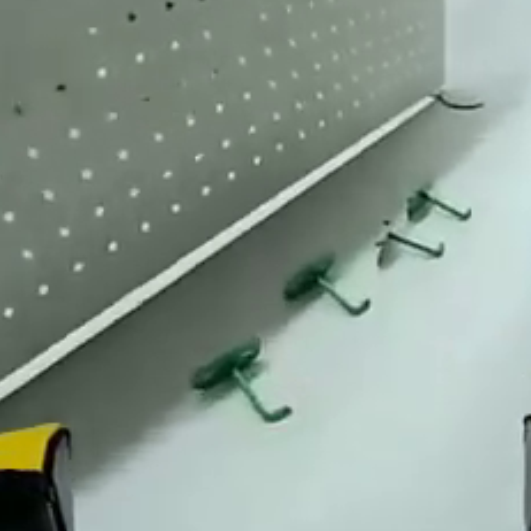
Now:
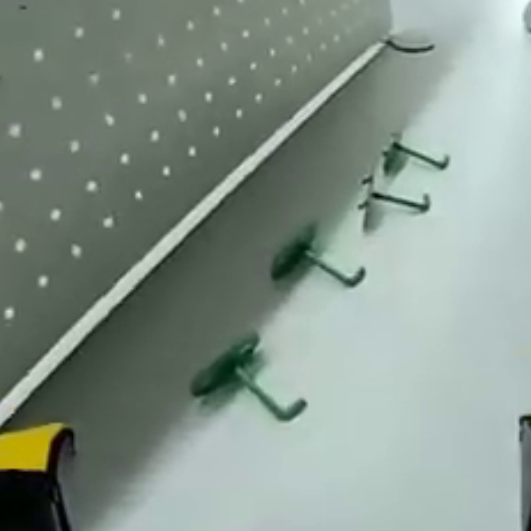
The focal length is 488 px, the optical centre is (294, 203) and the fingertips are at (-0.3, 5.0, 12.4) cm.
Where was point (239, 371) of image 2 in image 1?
[236, 373]
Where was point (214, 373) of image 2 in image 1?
[214, 371]
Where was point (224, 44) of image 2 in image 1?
[272, 83]
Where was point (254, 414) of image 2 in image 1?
[244, 414]
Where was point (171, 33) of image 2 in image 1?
[222, 66]
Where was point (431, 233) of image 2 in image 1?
[443, 276]
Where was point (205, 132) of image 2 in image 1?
[246, 160]
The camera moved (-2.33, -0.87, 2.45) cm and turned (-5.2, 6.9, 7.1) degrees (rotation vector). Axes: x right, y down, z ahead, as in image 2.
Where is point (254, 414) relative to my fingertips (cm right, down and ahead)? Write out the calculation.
Match in image 1: (244, 414)
Lens distortion: noticeable, but triangulation still works here
Without the rotation = (244, 414) rotated by (5.2, -6.9, -7.1) degrees = (210, 374)
Shift in x = 210 − 254 = -44 px
Pixels from centre = 210 − 294 = -84 px
Depth = (focal length × move right − pixels from centre × move ahead) / shift = (488 × (-2.33) − (-84) × 2.45) / (-44) = (-1137.04 − (-205.8)) / (-44) = -931.24 / (-44) = 21.2 cm
Right of the camera ≈ -1.9 cm
Down from the camera ≈ 9.8 cm
Offset = (right, down, depth) − fingertips = (-1.9, 9.8, 21.2) − (-0.3, 5.0, 12.4) = (-1.6, 4.8, 8.8) cm
Between the fingers? no
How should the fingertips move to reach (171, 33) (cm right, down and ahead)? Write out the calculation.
Match in image 1: (222, 66)
Lens distortion: too large to triangulate
Depth ≈ 26.8 cm
Right of the camera ≈ -7.2 cm
Down from the camera ≈ -10.0 cm
Offset = (right, down, depth) − fingertips = (-7.2, -10.0, 26.8) − (-0.3, 5.0, 12.4) = (-6.9, -15.0, 14.4) cm
Between the fingers? no
